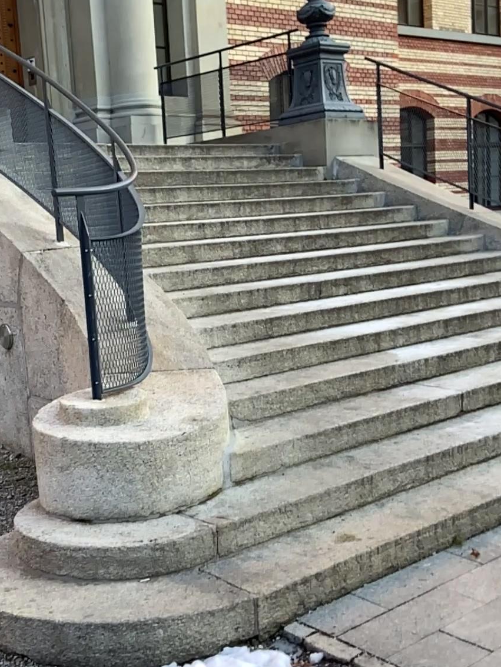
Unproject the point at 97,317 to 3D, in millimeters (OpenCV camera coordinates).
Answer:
(-738, -77, 4462)

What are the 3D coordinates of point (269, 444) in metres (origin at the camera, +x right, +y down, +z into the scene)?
(0.09, 0.52, 4.37)

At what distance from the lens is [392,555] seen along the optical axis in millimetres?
3927

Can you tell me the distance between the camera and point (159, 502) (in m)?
3.76

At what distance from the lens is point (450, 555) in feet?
13.1

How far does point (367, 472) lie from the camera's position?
173 inches

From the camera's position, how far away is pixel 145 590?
3.35m

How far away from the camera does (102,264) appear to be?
428 cm

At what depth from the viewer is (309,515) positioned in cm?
400

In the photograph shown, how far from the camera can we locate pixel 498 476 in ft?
15.1

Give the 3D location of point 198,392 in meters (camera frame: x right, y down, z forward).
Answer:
(-0.23, 0.27, 4.22)

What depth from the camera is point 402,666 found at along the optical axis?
314 centimetres
